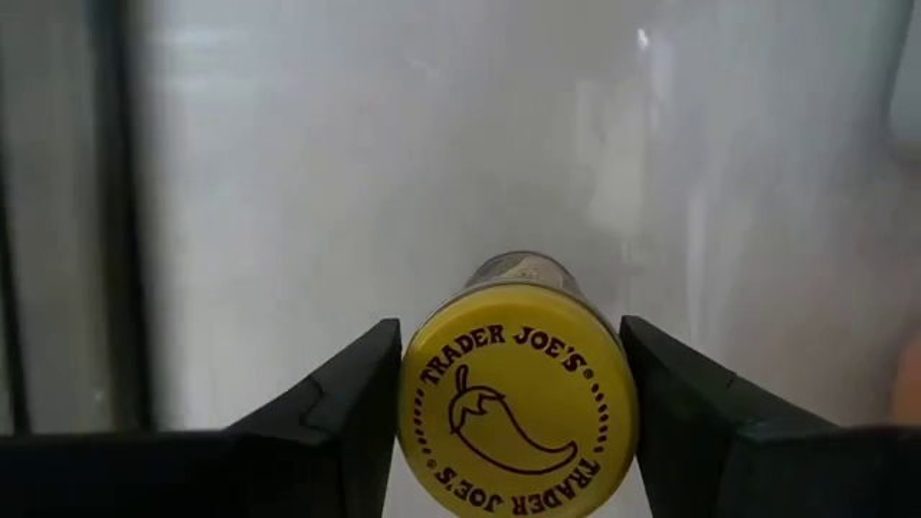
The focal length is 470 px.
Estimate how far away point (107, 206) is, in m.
0.234
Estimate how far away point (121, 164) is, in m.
0.236
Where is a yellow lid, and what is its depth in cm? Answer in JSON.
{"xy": [520, 393], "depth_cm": 8.1}
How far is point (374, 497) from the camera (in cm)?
8.1
